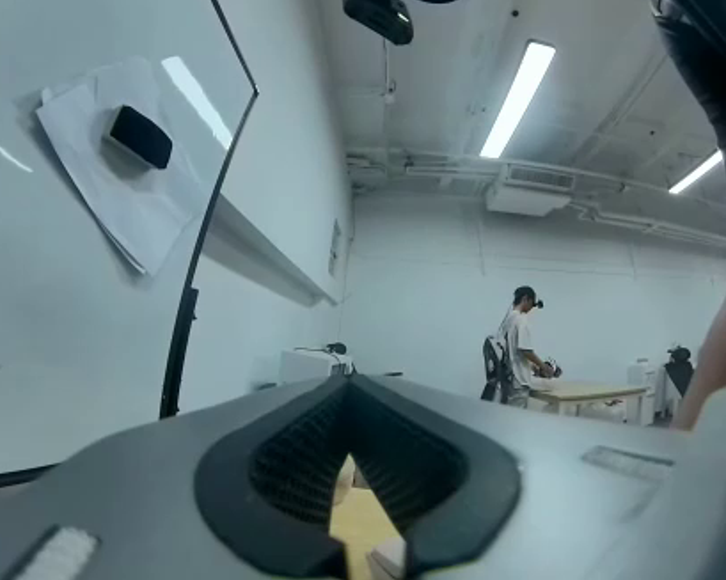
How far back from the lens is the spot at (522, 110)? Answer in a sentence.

As far as I can tell, the spot at (522, 110) is 1.71 m from the camera.

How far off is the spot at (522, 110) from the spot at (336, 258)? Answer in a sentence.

The straight-line distance between the spot at (336, 258) and the spot at (522, 110) is 2.26 m.

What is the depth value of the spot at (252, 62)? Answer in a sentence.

Measured from the camera, the spot at (252, 62) is 0.76 m away.

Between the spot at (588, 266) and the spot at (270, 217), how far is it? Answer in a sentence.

As the crow flies, the spot at (270, 217) to the spot at (588, 266) is 4.29 m.

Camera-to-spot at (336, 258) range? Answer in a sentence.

Relative to the camera, the spot at (336, 258) sits at a depth of 2.84 m.

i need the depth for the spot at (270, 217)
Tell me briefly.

The spot at (270, 217) sits 1.17 m from the camera.

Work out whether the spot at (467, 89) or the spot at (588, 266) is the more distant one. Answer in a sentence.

Of the pair the spot at (467, 89) and the spot at (588, 266), the one farther out is the spot at (588, 266).

